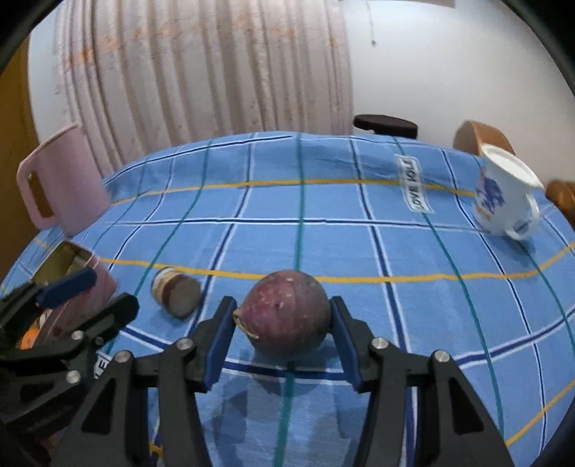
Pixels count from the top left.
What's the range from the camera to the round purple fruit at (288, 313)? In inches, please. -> The depth is 3.7 inches.
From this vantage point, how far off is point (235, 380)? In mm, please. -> The depth is 120 millimeters.
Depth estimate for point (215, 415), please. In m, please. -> The camera is 0.102 meters from point (215, 415).
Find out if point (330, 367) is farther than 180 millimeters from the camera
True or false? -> false
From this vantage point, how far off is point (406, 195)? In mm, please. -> Maybe 253 millimeters.
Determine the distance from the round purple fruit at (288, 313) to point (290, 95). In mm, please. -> I get 1742 millimeters.
